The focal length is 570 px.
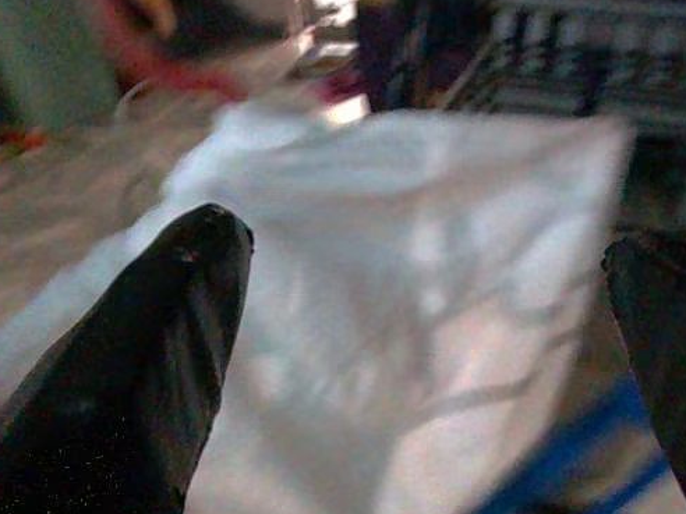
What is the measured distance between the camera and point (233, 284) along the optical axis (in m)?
0.093

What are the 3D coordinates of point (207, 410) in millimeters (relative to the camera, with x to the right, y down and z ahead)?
(-20, 22, 84)

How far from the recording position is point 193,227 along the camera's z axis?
8.8 cm

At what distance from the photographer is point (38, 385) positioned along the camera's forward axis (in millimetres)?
63

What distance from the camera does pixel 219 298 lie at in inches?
3.40

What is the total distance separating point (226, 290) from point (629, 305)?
0.219 ft

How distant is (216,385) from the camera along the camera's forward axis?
87 mm

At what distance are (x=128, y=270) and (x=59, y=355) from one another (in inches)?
0.60

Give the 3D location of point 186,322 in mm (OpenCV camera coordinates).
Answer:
(-20, 8, 75)

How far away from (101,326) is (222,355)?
2.4 centimetres

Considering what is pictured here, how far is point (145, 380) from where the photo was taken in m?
0.065

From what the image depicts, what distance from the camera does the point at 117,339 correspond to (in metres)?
0.067

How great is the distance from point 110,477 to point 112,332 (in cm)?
1.6

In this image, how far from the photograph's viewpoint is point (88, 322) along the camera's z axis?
0.070 m

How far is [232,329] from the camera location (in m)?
0.094

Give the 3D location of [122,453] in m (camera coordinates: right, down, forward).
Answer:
(-0.024, 0.021, 0.064)

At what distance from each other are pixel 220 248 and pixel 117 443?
3.4cm
